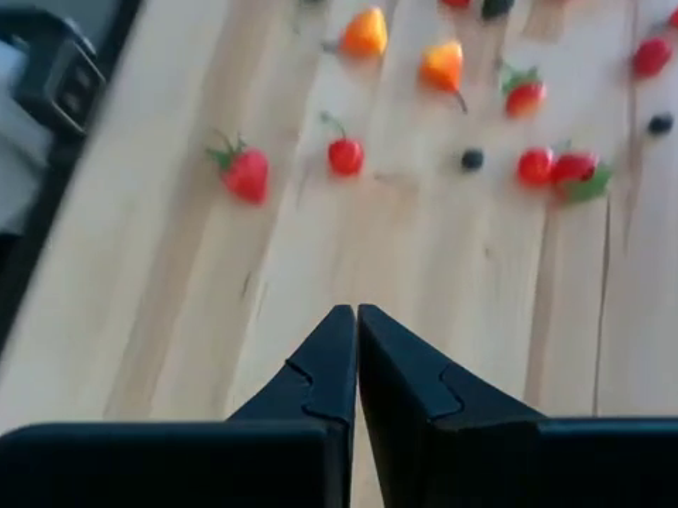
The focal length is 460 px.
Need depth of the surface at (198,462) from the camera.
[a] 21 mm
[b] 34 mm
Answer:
b
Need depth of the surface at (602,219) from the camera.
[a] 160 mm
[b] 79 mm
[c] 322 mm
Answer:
c
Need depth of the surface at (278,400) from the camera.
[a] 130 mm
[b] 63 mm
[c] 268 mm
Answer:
b
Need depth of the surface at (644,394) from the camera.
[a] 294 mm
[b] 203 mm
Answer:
a
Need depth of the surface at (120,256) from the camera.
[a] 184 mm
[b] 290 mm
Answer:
b
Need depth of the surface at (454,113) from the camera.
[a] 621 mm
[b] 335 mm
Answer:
b
